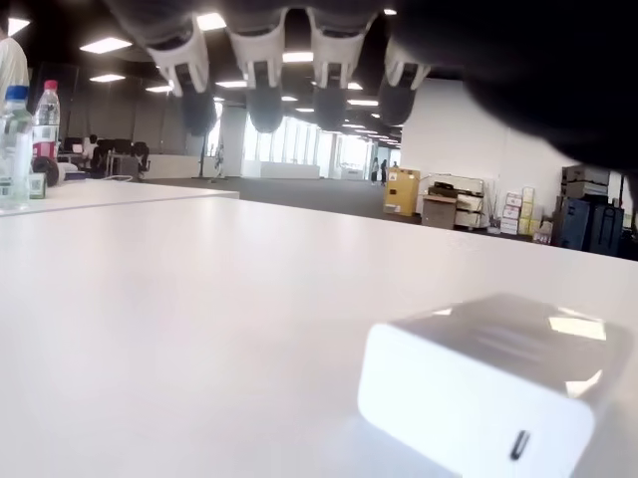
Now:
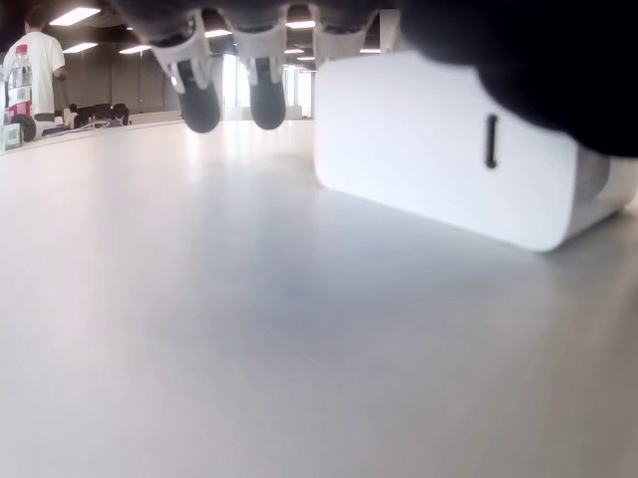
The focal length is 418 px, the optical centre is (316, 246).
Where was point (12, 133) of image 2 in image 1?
[36, 184]
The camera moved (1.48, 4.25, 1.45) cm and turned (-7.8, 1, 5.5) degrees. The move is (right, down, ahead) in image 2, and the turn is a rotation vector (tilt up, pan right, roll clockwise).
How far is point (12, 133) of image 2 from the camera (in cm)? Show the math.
In image 1: (36, 184)
Lens distortion: too large to triangulate
Depth by eye: about 39.3 cm
